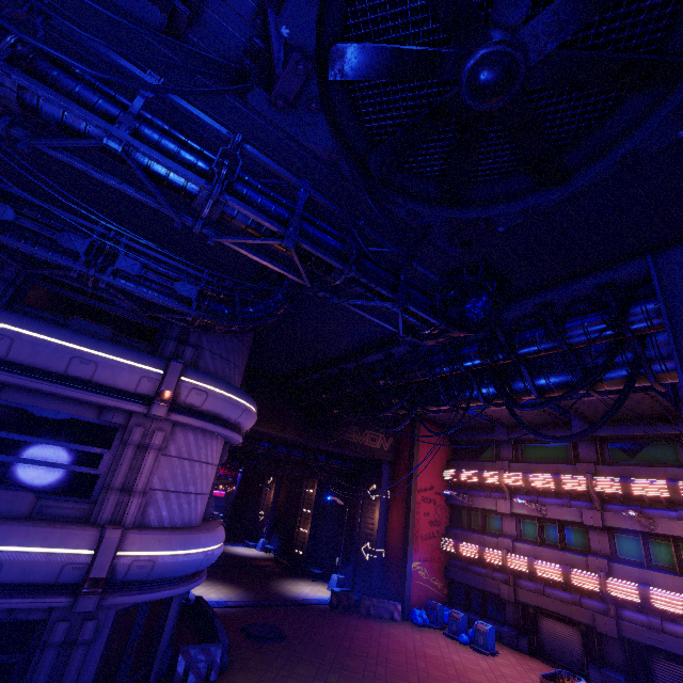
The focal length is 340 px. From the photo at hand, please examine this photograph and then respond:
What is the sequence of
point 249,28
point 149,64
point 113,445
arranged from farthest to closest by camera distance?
point 113,445 > point 149,64 > point 249,28

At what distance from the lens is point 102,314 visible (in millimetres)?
10820

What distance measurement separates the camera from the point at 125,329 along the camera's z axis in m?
11.1

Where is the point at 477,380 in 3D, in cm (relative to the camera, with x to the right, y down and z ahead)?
(521, 149, 1309)

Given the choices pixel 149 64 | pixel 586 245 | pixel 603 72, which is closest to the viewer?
pixel 603 72

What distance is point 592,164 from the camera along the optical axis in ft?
17.7

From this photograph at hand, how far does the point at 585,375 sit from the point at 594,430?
5.77 ft

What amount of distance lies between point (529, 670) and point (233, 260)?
23.4m

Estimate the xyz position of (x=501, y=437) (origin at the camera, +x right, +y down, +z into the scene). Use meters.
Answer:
(11.29, 6.76, 24.16)

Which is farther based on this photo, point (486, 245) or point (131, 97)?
point (486, 245)

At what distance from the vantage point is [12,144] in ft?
26.4

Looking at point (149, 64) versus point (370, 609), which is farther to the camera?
point (370, 609)

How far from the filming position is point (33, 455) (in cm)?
909

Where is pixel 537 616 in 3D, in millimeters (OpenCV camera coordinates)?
(11155, 15654, 19453)

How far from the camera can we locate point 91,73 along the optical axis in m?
3.60

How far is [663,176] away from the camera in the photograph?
20.9 ft

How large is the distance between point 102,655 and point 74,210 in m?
12.3

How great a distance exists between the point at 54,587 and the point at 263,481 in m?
36.9

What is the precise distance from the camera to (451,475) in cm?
2572

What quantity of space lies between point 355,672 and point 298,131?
1875 centimetres

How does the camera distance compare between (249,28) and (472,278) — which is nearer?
(249,28)

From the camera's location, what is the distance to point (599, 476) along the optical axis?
1898cm

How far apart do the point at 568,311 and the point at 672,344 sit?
2879 mm
